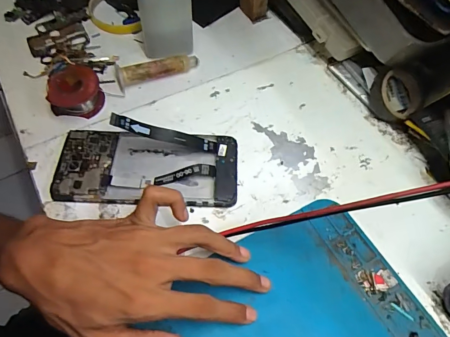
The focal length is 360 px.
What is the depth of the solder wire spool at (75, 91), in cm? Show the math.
Edge pixels: (46, 96), (105, 95)
Actual span: about 6.0 cm
Span in the image = sqrt((105 - 46)^2 + (96 - 95)^2) = 59 px
Depth = focal length * actual span / span in the image = 360 * 6.0 / 59 = 36.6 cm
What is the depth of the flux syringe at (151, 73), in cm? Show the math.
Edge pixels: (115, 76), (199, 62)
Actual span: about 9.0 cm
Span in the image = sqrt((199 - 115)^2 + (76 - 62)^2) = 85 px
Depth = focal length * actual span / span in the image = 360 * 9.0 / 85 = 38.1 cm
